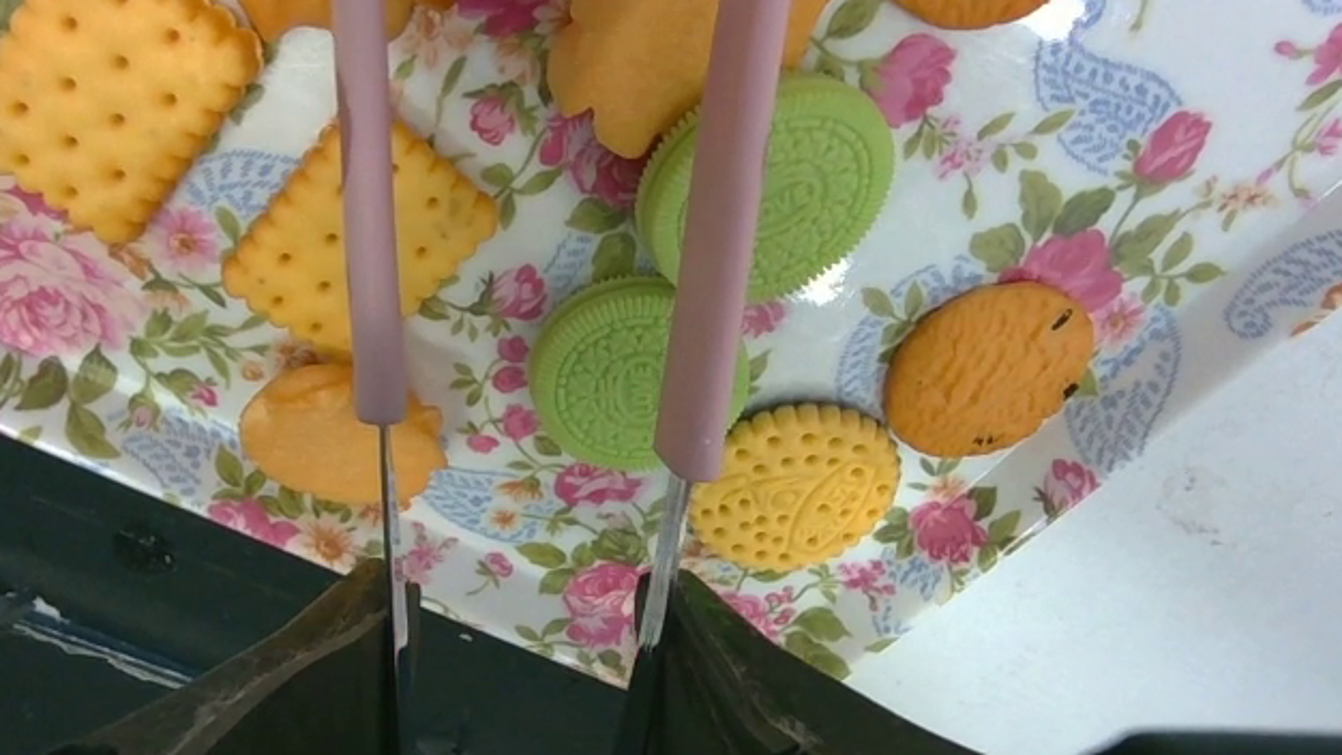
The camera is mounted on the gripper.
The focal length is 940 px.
Question: If the goal is to get the round cookie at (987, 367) farther from the photo's vertical midline, should I tap its left or right side?
Answer: Left

Question: If my eyes are on the round cookie and I'm where the camera is, should I glance left or right to spot the green round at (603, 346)?
Answer: Left

